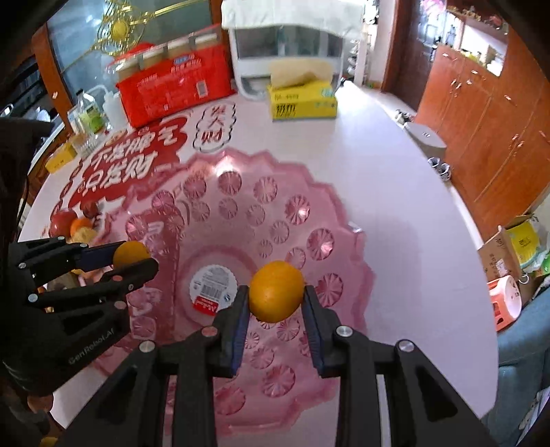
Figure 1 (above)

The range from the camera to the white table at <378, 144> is 32.8 centimeters.
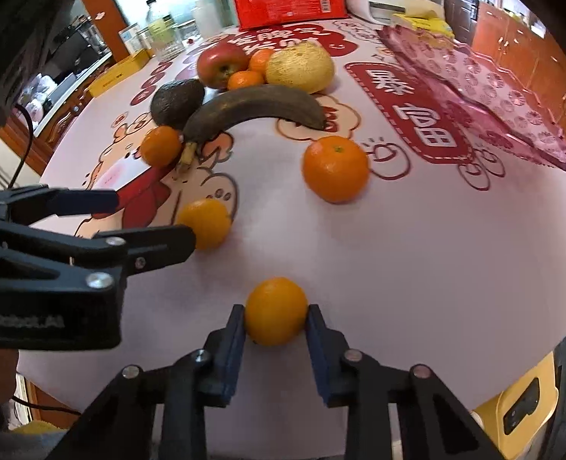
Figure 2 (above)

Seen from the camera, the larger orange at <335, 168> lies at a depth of 13.1 centimeters.
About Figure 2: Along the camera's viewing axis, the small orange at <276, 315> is 9.9 centimeters out.
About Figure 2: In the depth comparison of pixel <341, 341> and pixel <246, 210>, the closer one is pixel <341, 341>.
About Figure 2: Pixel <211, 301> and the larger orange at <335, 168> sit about 11.0 centimeters from each other.
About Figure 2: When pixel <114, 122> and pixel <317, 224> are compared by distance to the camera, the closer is pixel <317, 224>.
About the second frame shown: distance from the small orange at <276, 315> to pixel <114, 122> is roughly 40.1 centimeters
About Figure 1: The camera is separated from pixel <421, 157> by 31.3 centimeters.
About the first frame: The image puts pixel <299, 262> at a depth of 19.5 centimeters.
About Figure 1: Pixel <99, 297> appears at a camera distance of 8.3 centimeters.
